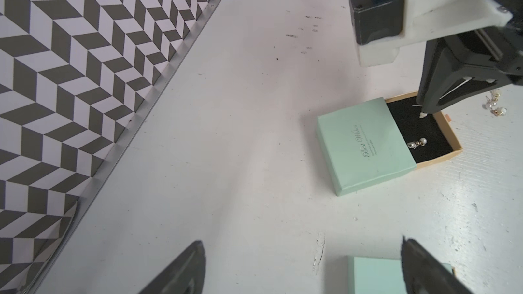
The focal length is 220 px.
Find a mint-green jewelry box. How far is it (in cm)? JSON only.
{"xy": [366, 151], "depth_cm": 25.6}
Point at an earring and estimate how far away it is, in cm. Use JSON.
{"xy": [414, 144], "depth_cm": 27.2}
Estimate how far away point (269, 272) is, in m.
0.24
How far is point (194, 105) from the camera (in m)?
0.34
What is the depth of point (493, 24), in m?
0.13
